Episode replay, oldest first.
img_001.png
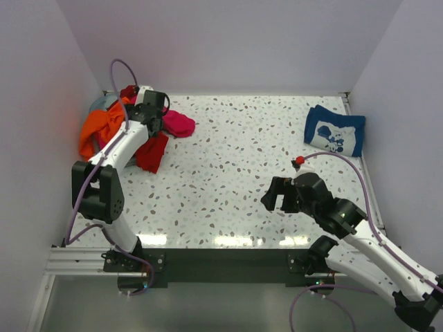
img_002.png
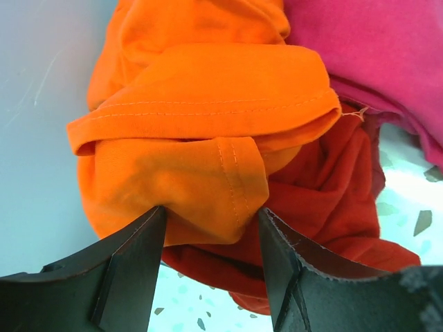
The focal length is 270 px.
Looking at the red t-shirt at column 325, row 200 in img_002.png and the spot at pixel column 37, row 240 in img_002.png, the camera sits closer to the red t-shirt at column 325, row 200 in img_002.png.
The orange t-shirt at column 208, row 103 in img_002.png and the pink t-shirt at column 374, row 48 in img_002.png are 11.8 cm apart.
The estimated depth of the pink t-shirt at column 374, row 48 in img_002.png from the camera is 16.5 cm.
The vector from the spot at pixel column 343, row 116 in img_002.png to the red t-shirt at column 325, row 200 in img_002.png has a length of 5.7 cm.
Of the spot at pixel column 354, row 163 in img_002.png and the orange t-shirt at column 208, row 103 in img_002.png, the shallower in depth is the orange t-shirt at column 208, row 103 in img_002.png.
